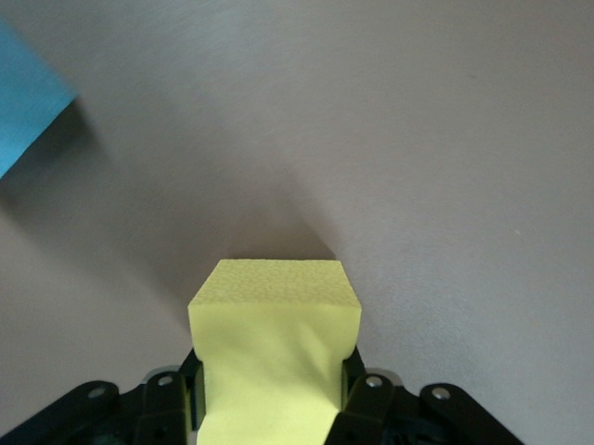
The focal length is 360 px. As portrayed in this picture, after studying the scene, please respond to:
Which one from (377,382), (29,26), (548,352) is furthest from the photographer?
(548,352)

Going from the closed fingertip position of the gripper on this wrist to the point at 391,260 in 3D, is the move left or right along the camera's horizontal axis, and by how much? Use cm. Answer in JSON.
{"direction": "right", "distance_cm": 5.8}

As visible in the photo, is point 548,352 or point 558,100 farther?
point 548,352

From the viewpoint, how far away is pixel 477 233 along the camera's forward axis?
0.615 ft

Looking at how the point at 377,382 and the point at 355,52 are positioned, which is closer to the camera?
the point at 377,382

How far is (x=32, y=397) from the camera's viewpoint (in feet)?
0.644

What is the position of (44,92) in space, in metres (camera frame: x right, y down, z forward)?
(-0.114, -0.060, 0.158)

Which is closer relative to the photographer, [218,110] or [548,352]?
[218,110]

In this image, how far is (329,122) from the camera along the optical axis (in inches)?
6.90

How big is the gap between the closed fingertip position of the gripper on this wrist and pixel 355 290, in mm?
56

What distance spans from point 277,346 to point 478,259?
0.402 feet

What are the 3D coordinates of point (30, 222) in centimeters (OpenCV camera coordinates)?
(-13.6, -0.2, 17.9)

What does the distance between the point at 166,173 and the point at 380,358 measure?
15.0 centimetres

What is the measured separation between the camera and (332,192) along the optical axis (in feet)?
0.595

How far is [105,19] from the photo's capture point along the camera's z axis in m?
0.164

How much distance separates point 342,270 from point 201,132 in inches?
3.75

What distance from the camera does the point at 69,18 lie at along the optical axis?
0.536 ft

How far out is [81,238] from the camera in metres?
0.182

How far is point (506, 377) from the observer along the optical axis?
0.203m

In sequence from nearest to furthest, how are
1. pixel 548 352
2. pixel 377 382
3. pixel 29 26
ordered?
1. pixel 377 382
2. pixel 29 26
3. pixel 548 352

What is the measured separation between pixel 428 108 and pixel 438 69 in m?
0.019

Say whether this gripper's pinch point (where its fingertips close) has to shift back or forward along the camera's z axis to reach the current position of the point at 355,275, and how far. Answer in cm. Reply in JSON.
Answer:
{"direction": "forward", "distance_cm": 2.5}

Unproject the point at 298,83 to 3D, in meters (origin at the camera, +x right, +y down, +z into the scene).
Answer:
(-0.001, -0.068, 0.172)

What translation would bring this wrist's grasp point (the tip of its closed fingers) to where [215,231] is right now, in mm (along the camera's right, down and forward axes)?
(-32, -60, 19)

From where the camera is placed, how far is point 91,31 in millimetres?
165

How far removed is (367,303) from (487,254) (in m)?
0.069

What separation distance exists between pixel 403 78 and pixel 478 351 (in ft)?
0.501
